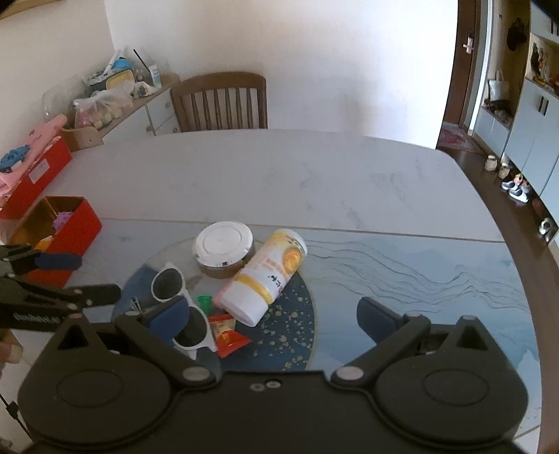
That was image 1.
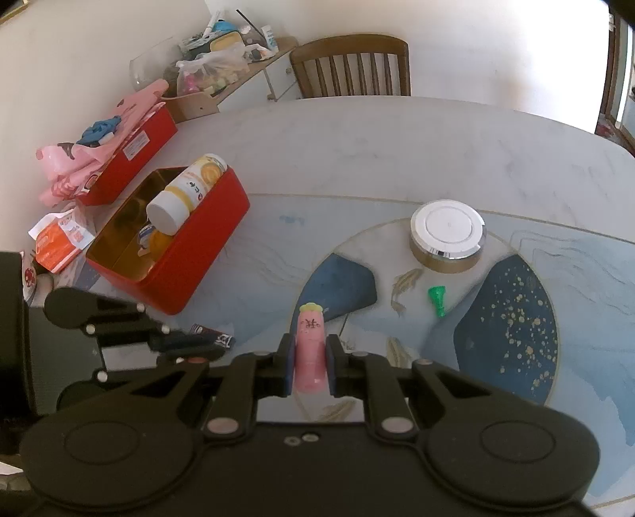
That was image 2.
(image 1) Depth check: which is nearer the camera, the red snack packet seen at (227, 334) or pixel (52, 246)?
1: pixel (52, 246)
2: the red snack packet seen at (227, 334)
2
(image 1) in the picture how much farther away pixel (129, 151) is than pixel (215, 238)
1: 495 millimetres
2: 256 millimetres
2
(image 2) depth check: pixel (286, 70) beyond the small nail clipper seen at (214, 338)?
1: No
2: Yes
2
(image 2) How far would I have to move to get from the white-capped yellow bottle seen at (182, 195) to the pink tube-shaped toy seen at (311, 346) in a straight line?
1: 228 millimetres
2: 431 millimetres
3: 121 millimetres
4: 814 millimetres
1
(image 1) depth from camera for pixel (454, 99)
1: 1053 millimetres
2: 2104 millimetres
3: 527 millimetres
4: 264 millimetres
2
